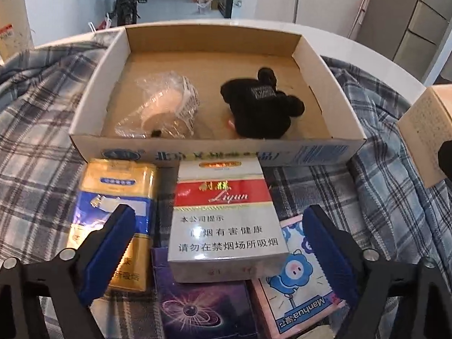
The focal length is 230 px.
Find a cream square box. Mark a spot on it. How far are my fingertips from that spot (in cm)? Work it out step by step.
Where the fingertips would meet: at (218, 203), depth ≈ 13.1 cm
Cream square box: at (226, 232), depth ≈ 10.5 cm
Forward = object depth - fingertip depth = 10.5 - 13.1 = -2.6 cm
Right of the fingertips ≈ 0.4 cm
Down from the fingertips ≈ 0.8 cm
Total distance = √(forward² + right² + down²) = √((-2.6)² + 0.4² + 0.8²) = 2.7 cm
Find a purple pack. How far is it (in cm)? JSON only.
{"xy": [210, 330], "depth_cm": 9.3}
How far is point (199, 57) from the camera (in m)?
0.280
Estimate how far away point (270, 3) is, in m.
1.271
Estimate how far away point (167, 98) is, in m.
0.167
